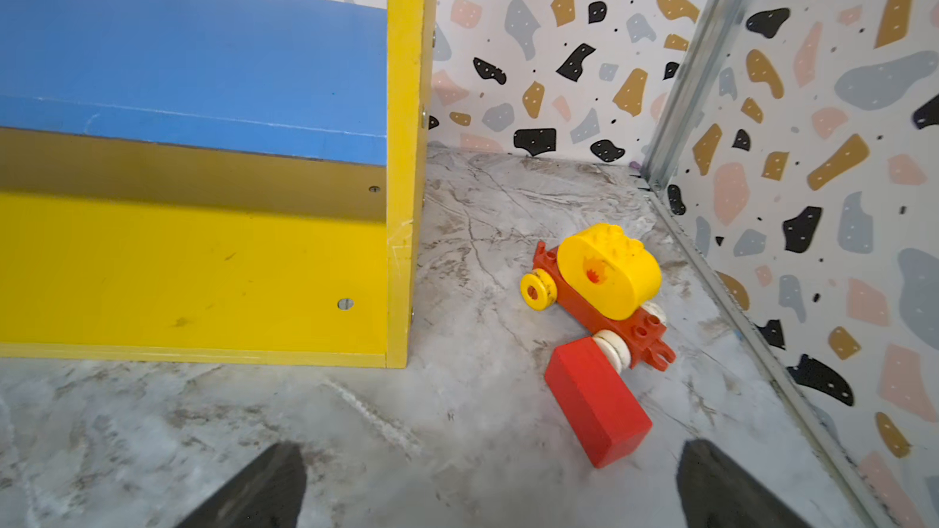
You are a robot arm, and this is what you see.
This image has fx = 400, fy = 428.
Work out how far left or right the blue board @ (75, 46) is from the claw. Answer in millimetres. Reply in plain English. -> In the left-right direction, the blue board @ (75, 46) is displaced from the claw by 181 mm left.
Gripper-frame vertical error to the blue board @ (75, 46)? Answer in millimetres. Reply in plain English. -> The gripper's vertical error to the blue board @ (75, 46), expressed in its own frame, is 78 mm up.
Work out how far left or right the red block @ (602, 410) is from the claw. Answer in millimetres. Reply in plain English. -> In the left-right direction, the red block @ (602, 410) is displaced from the claw by 57 mm right.
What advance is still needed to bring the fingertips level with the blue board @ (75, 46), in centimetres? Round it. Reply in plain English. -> The gripper's remaining advance to be level with the blue board @ (75, 46) is 12 cm.
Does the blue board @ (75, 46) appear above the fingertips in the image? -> Yes.
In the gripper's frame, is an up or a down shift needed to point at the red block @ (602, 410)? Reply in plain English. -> For pointing at the red block @ (602, 410), the required vertical shift in gripper coordinates is down.
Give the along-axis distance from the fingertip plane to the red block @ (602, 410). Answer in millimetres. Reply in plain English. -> The axial distance from the jaws to the red block @ (602, 410) is 90 mm.
